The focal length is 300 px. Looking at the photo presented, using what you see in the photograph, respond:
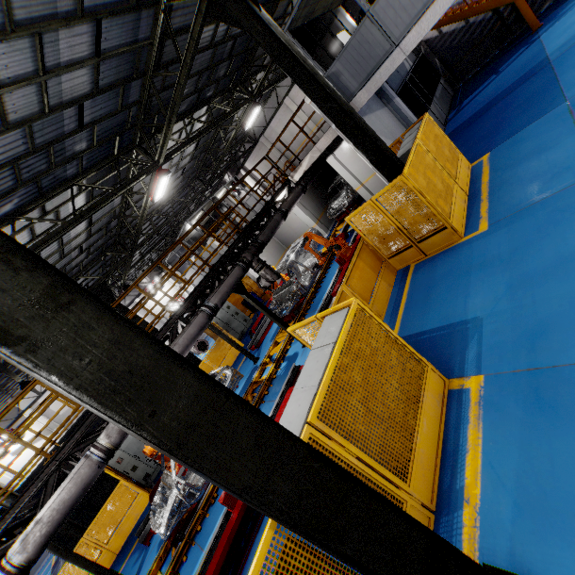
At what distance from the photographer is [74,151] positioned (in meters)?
8.62

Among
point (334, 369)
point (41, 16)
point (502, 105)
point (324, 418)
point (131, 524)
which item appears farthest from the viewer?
point (131, 524)

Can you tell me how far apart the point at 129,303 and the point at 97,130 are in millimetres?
24632

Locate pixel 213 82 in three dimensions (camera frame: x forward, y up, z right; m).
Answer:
(13.02, 8.80, -3.17)

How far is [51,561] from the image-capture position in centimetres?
1979

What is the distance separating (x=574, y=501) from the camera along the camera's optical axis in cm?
301

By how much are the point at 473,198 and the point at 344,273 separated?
4.32 metres

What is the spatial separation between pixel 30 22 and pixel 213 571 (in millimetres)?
10389

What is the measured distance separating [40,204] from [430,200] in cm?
1061

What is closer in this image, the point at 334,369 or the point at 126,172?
the point at 334,369

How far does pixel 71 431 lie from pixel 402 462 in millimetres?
19838

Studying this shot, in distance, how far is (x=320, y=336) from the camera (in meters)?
4.82

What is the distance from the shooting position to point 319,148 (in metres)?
11.8

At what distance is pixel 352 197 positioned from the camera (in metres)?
17.6

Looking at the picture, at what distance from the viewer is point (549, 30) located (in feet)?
40.5

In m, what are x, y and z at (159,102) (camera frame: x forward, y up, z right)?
(9.30, 5.68, -3.92)

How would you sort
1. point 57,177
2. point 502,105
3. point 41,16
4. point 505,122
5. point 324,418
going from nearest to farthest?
point 324,418 < point 41,16 < point 57,177 < point 505,122 < point 502,105

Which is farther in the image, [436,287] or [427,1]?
[427,1]

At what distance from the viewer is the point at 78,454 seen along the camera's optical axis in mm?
9385

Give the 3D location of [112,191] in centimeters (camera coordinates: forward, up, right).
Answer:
(988, 312, -572)

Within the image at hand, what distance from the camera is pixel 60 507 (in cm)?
559

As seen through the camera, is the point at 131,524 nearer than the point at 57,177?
No

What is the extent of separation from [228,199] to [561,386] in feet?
105
